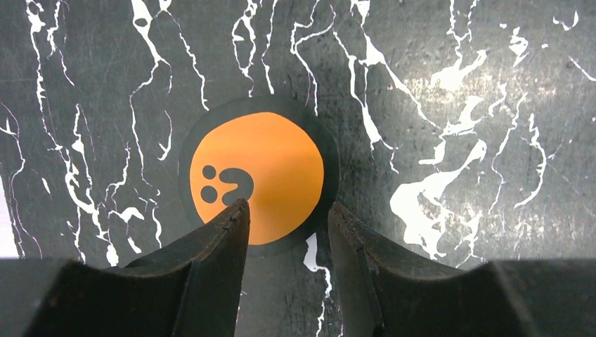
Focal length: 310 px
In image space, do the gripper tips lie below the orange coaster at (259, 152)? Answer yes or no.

yes

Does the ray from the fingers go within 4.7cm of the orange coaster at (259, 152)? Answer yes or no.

yes

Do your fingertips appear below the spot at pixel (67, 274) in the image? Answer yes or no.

no

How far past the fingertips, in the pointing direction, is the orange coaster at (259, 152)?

around 0.9in

